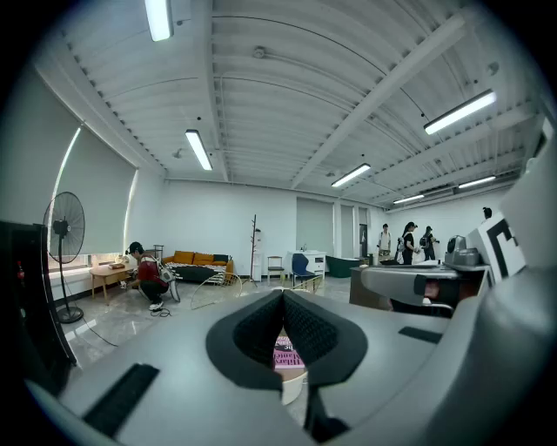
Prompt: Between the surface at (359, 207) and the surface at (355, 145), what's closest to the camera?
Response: the surface at (355, 145)

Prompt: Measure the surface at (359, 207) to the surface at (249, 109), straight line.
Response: approx. 5.14 meters

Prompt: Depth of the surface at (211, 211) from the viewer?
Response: approx. 3.45 meters

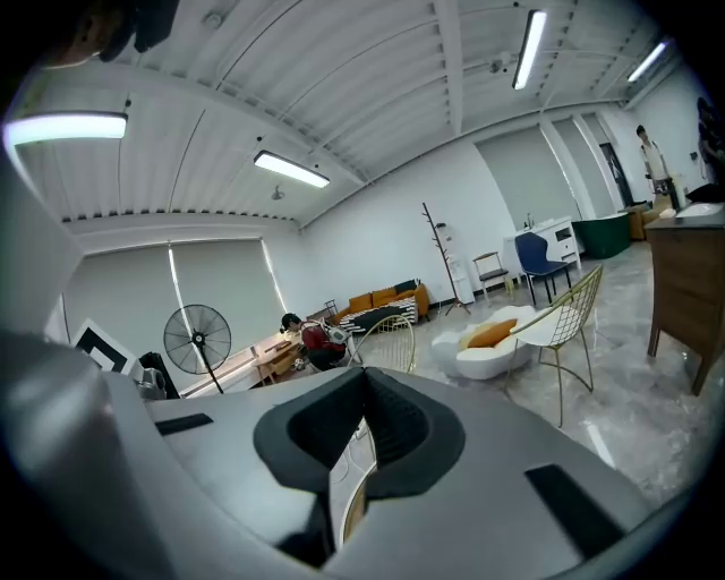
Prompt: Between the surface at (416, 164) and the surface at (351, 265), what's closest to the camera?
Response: the surface at (416, 164)

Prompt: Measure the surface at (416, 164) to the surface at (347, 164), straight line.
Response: approx. 1.25 meters

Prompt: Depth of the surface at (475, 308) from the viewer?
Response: approx. 2.24 meters

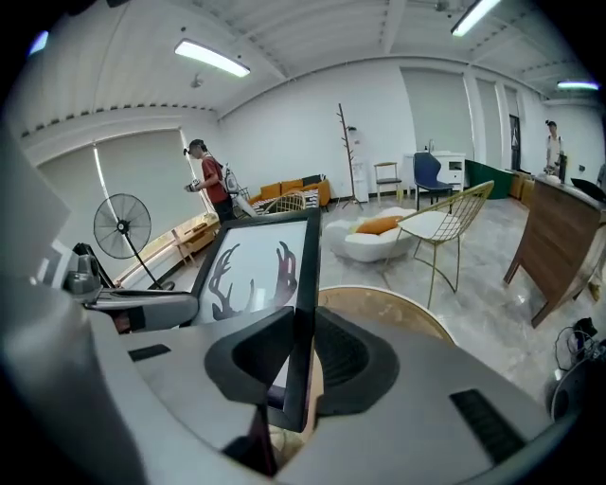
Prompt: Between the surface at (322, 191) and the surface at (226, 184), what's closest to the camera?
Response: the surface at (226, 184)

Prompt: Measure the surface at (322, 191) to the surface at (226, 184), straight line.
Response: approx. 1.61 meters

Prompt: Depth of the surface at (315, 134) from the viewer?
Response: approx. 2.47 meters

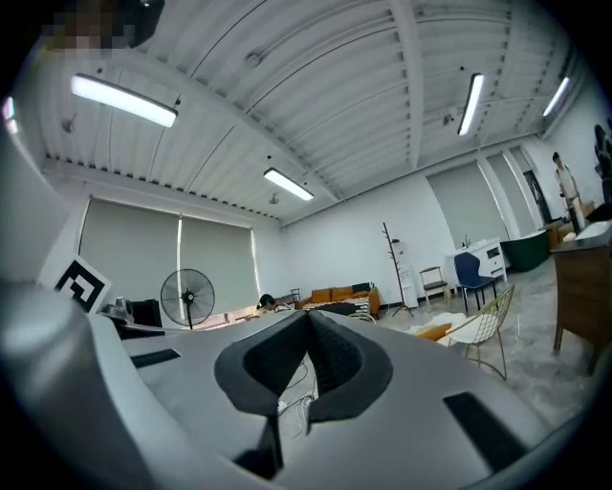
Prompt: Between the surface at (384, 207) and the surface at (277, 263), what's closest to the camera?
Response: the surface at (384, 207)

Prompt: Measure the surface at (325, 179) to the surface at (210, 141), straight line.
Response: approx. 2.17 meters

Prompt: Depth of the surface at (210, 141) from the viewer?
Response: approx. 1.48 meters

